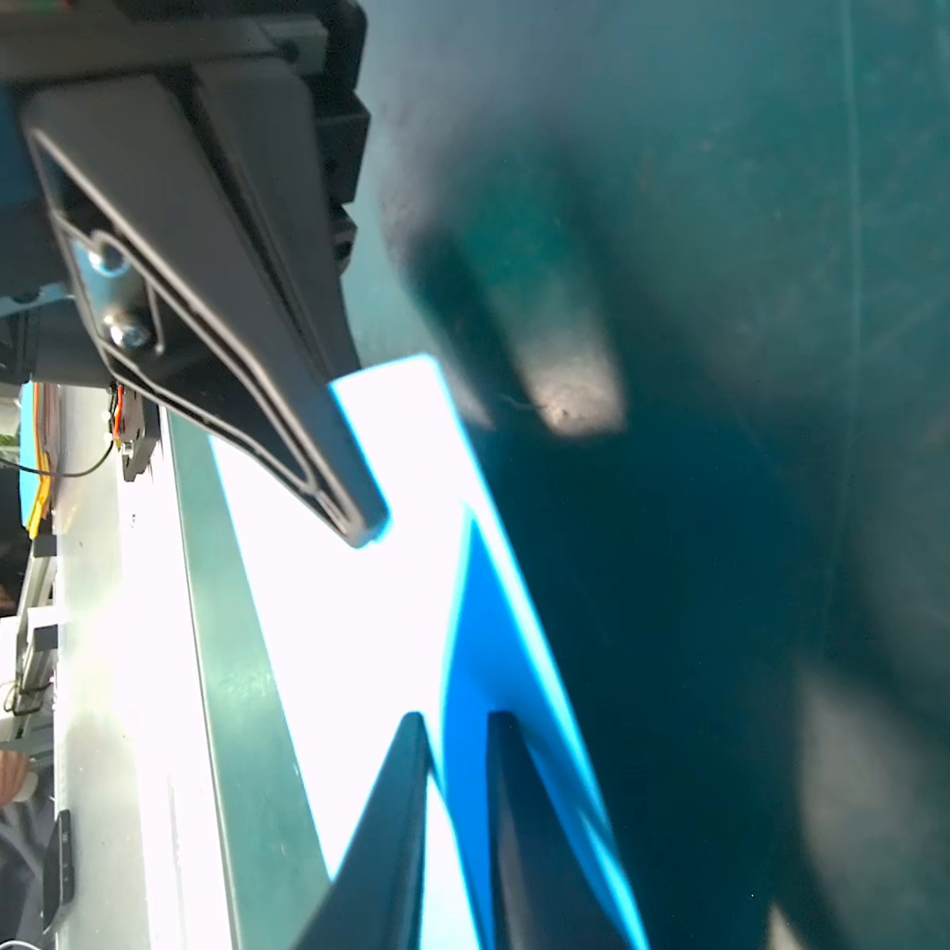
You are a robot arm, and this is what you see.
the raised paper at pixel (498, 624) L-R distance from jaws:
right by 0.9 cm
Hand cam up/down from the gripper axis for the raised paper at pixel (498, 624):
up
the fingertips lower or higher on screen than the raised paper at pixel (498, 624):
lower
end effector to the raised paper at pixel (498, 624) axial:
0.9 cm
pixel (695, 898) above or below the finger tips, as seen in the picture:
below
